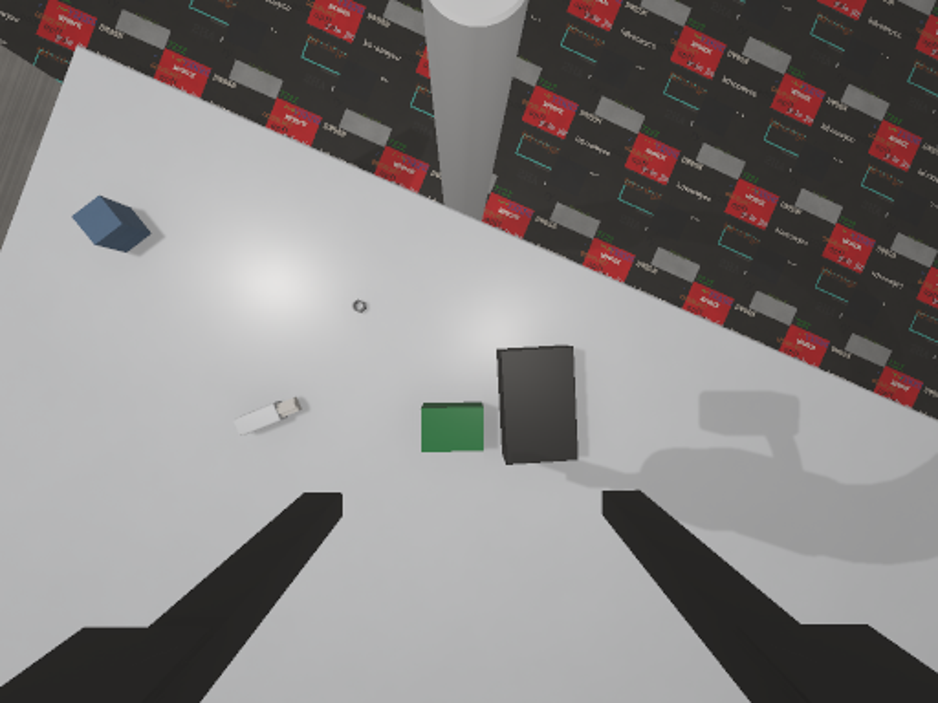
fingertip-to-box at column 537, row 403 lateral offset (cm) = right by 5.2
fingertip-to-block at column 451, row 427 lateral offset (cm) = left by 1.6
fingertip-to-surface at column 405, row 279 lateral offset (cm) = left by 5.6
